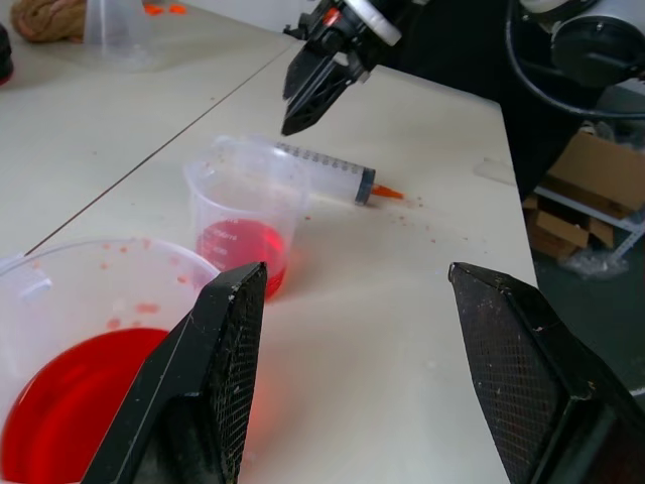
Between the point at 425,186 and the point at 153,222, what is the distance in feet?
0.948

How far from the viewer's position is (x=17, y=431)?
0.155m

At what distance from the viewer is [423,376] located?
0.861 feet

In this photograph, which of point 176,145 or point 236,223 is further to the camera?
point 176,145

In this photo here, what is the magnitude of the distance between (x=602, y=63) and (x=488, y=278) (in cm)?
26.9

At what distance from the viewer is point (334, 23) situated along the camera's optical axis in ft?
0.885

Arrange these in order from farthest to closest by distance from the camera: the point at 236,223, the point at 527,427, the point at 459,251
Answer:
the point at 459,251
the point at 236,223
the point at 527,427

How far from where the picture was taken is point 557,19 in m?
0.266

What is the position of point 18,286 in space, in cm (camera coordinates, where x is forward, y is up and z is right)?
(14.7, -1.6, -11.2)

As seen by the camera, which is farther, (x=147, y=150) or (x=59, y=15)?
(x=59, y=15)

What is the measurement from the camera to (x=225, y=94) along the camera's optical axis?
504mm

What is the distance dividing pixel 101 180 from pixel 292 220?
0.621ft

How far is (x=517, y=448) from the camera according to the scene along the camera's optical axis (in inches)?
2.71

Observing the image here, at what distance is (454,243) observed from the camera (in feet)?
1.254

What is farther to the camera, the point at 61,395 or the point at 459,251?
the point at 459,251

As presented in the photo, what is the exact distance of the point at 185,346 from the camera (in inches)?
2.54

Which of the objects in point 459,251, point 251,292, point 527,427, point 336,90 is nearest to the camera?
point 527,427

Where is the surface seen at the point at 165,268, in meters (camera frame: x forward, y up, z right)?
(0.174, -0.011, -0.068)

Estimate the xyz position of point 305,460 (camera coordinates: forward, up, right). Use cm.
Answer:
(21.0, -11.5, -0.8)

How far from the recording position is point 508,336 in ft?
0.237

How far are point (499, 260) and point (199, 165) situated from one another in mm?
286

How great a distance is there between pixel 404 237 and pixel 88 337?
0.269 metres
